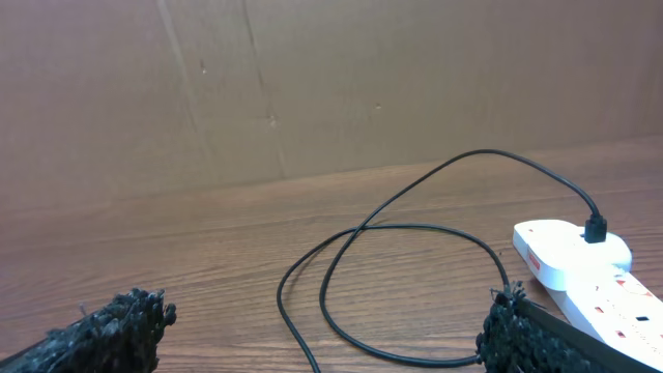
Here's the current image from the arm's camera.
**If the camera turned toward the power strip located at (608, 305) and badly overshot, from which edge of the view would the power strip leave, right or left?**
left

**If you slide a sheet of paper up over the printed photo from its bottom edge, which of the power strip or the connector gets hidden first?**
the power strip

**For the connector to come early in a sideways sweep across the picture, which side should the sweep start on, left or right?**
right

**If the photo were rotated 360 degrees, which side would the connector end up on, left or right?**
right

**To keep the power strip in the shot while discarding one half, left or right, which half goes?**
left

